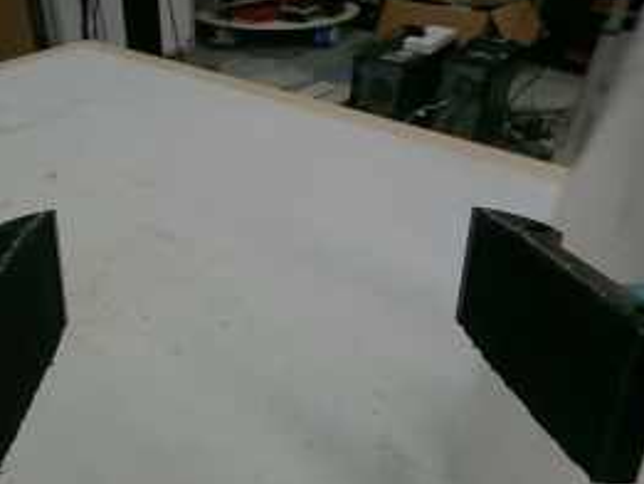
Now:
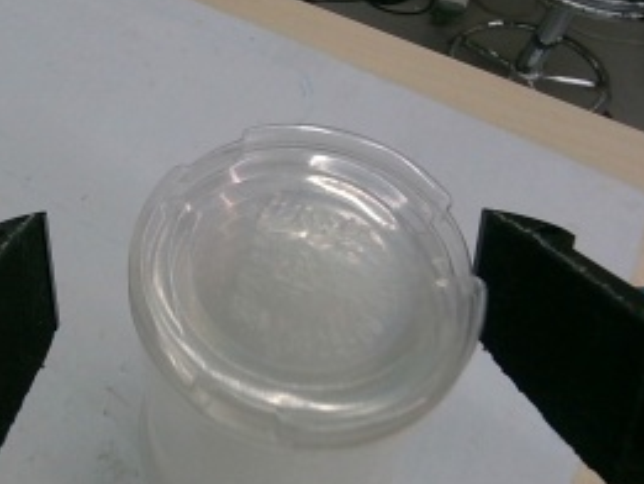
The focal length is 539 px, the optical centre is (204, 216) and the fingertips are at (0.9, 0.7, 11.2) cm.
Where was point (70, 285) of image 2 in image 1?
[316, 310]
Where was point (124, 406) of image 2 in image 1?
[393, 406]
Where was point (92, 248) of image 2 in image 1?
[331, 285]
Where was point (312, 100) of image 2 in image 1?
[505, 195]
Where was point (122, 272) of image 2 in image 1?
[364, 304]
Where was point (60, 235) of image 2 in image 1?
[299, 274]
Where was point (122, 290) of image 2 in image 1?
[368, 315]
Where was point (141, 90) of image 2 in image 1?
[349, 182]
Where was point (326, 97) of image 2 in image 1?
[518, 194]
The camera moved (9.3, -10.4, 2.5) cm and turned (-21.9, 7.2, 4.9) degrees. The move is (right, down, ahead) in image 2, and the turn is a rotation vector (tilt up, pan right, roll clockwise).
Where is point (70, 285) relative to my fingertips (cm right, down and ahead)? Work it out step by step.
In image 1: (316, 310)
Lens distortion: small
Without the rotation = (316, 310) rotated by (21.9, -7.2, -4.9) degrees = (245, 94)
Shift in y = 94 − 285 = -191 px
Pixels from centre = 94 − 216 = -122 px
Depth = (focal length × move down − pixels from centre × move ahead) / shift = (539 × (-10.4) − (-122) × 2.5) / (-191) = (-5605.6 − (-305)) / (-191) = -5300.6 / (-191) = 27.8 cm
Right of the camera = (x − centre x) × depth / focal length = (70 − 204) × 27.8 / 539 = -6.9 cm
Down from the camera = (y − centre y) × depth / focal length = (285 − 216) × 27.8 / 539 = 3.6 cm
From the fingertips = (right, down, depth) − fingertips = (-6.9, 3.6, 27.8) − (0.9, 0.7, 11.2) = (-7.8, 2.9, 16.6) cm
If I closed now, would that point be between the fingertips? no
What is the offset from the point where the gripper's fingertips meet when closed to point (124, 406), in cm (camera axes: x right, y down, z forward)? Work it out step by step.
In image 1: (393, 406)
Lens distortion: small
Without the rotation = (393, 406) rotated by (21.9, -7.2, -4.9) degrees = (317, 178)
Shift in y = 178 − 406 = -228 px
Pixels from centre = 178 − 216 = -38 px
Depth = (focal length × move down − pixels from centre × move ahead) / shift = (539 × (-10.4) − (-38) × 2.5) / (-228) = (-5605.6 − (-95)) / (-228) = -5510.6 / (-228) = 24.2 cm
Right of the camera = (x − centre x) × depth / focal length = (124 − 204) × 24.2 / 539 = -3.6 cm
Down from the camera = (y − centre y) × depth / focal length = (406 − 216) × 24.2 / 539 = 8.5 cm
From the fingertips = (right, down, depth) − fingertips = (-3.6, 8.5, 24.2) − (0.9, 0.7, 11.2) = (-4.5, 7.8, 13.0) cm
If I closed now, would that point be between the fingertips? no
